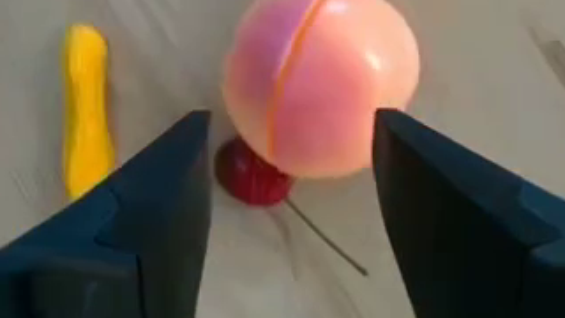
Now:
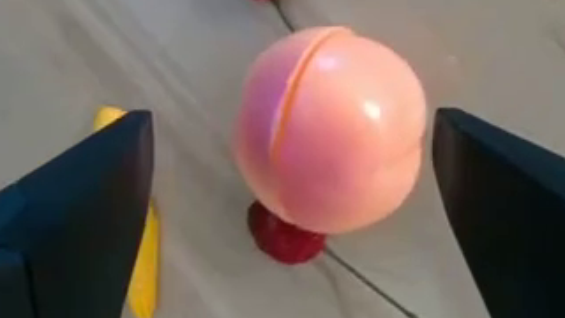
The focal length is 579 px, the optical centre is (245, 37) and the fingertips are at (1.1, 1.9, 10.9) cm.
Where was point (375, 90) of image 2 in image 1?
[377, 42]
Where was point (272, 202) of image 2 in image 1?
[258, 141]
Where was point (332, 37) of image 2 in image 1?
out of view
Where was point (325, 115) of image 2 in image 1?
[331, 59]
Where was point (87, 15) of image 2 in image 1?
out of view
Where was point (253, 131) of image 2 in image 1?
[254, 68]
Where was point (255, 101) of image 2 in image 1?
[258, 39]
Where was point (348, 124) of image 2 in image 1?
[351, 70]
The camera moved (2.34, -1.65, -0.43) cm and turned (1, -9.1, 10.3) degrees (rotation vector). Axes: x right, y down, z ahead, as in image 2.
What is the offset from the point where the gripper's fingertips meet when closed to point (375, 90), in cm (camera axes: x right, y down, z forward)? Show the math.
Same point in image 1: (377, 42)
Lens distortion: small
With the camera's turn undone = (377, 42) rotated by (-1, 9.1, -10.3) degrees = (477, 19)
Disparity in x = 477 − 375 = 102 px
Pixels from centre = 477 − 245 = 232 px
Depth = (focal length × move right − pixels from centre × move ahead) / disparity = (579 × 2.34 − 232 × (-0.43)) / 102 = (1354.86 − (-99.76)) / 102 = 1454.62 / 102 = 14.3 cm
Right of the camera = (x − centre x) × depth / focal length = (375 − 245) × 14.3 / 579 = 3.2 cm
Down from the camera = (y − centre y) × depth / focal length = (90 − 37) × 14.3 / 579 = 1.3 cm
From the fingertips = (right, down, depth) − fingertips = (3.2, 1.3, 14.3) − (1.1, 1.9, 10.9) = (2.1, -0.6, 3.4) cm
Between the fingers? no
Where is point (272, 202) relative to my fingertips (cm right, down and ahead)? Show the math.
Same point in image 1: (258, 141)
Lens distortion: small
With the camera's turn undone = (258, 141) rotated by (-1, 9.1, -10.3) degrees = (371, 141)
Disparity in x = 371 − 272 = 99 px
Pixels from centre = 371 − 245 = 126 px
Depth = (focal length × move right − pixels from centre × move ahead) / disparity = (579 × 2.34 − 126 × (-0.43)) / 99 = (1354.86 − (-54.18)) / 99 = 1409.04 / 99 = 14.2 cm
Right of the camera = (x − centre x) × depth / focal length = (272 − 245) × 14.2 / 579 = 0.7 cm
Down from the camera = (y − centre y) × depth / focal length = (202 − 37) × 14.2 / 579 = 4.0 cm
From the fingertips = (right, down, depth) − fingertips = (0.7, 4.0, 14.2) − (1.1, 1.9, 10.9) = (-0.4, 2.1, 3.3) cm
Between the fingers? no
